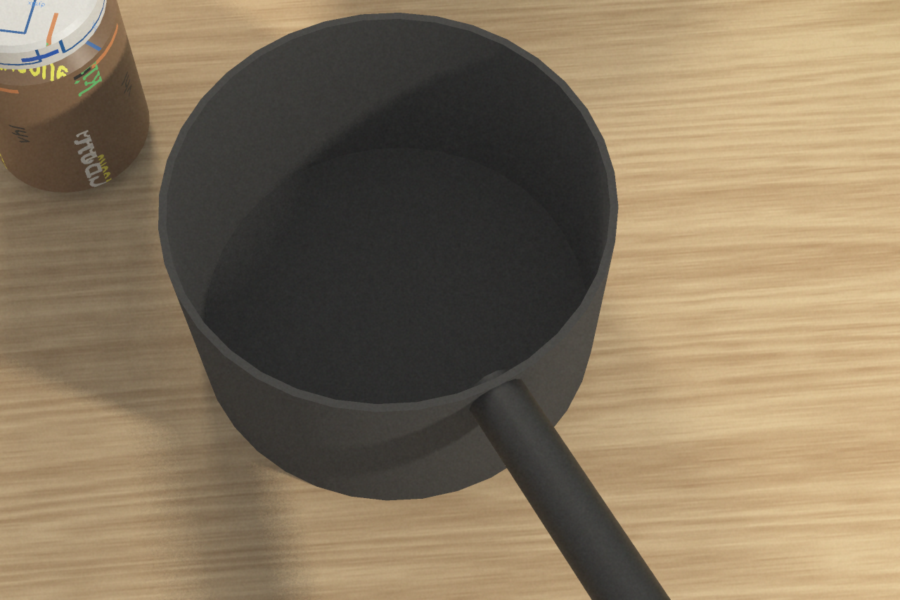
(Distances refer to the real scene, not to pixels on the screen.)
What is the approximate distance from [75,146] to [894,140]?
353 millimetres

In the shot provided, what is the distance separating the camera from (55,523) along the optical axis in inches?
27.18

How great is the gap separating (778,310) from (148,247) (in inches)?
10.54

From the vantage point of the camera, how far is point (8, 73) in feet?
2.223

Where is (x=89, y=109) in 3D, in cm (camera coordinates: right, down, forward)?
(-14.6, -7.7, 70.7)

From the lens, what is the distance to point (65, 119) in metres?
0.704

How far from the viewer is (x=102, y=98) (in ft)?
2.322

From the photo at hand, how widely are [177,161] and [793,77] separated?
0.950ft

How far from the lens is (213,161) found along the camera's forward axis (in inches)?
27.35

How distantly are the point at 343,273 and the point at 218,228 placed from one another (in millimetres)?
55

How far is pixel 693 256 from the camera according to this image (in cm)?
74.3

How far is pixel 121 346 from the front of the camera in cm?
72.5

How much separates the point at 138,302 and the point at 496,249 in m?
0.153

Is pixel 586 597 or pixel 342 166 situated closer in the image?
pixel 586 597

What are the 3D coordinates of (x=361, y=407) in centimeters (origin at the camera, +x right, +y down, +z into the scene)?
(-3.1, 3.8, 60.9)

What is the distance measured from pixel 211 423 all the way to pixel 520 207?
16.1cm

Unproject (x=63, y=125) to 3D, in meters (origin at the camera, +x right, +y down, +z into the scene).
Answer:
(-0.156, -0.071, 0.707)

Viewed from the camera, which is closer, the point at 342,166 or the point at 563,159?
the point at 563,159

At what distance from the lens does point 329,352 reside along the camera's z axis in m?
0.719

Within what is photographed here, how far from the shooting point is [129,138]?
74.5 centimetres
